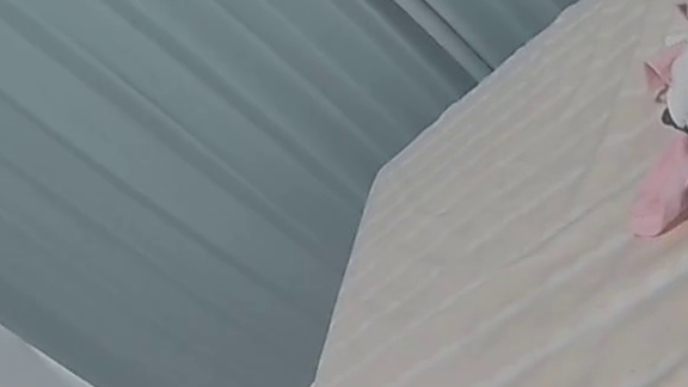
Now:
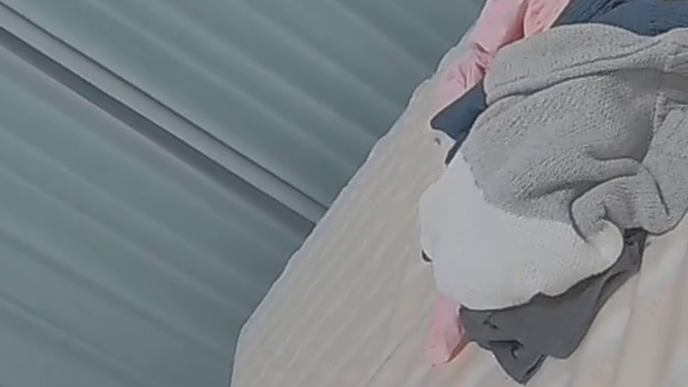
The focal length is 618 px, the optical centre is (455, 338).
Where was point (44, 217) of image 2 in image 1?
[199, 20]
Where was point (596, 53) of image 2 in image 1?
out of view
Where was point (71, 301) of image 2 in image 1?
[209, 110]
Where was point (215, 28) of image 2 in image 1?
out of view
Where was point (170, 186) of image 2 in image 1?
[335, 12]
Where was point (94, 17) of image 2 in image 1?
out of view
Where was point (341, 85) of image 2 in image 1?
out of view
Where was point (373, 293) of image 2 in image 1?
[558, 154]
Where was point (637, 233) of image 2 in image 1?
out of view
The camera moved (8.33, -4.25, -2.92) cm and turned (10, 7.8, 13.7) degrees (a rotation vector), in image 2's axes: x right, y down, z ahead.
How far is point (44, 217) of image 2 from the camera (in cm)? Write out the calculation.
In image 1: (199, 20)
Lens distortion: too large to triangulate
Depth ≈ 128.7 cm
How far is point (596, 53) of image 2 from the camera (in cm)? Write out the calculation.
In image 1: out of view, so can't triangulate
Depth ≈ 36.2 cm
